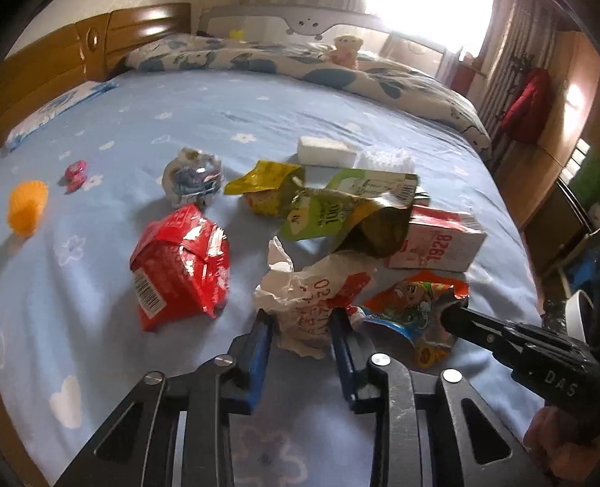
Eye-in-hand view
**Please report the distance between the lens and point <428, 197>. A rough figure will do.**
8 in

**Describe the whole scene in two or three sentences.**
A black gripper reaches over a bed with a light blue, patterned sheet, where crumpled wrappers and small boxes are gathered. A patterned quilt and a small plush toy are at the far end, near a bright window. Part of a hand can be seen at the lower right.

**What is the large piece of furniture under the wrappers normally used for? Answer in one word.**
Sleeping

**Work out how far point <436, 309> is from the camera's viewpoint. A rough figure will do.**
5 in

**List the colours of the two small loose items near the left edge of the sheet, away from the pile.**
Orange and pink

